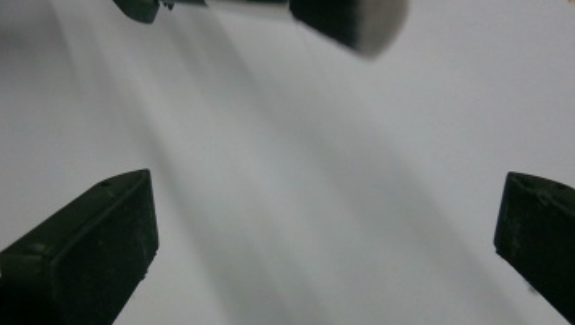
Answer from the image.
The distance between the lens and the spot at (440, 125) is 24.2 centimeters.
The spot at (430, 298) is at a depth of 18.9 centimeters.
The distance from the camera to the spot at (561, 290) comes out to 7.2 centimeters.
The depth of the spot at (367, 240) is 20.3 centimeters.
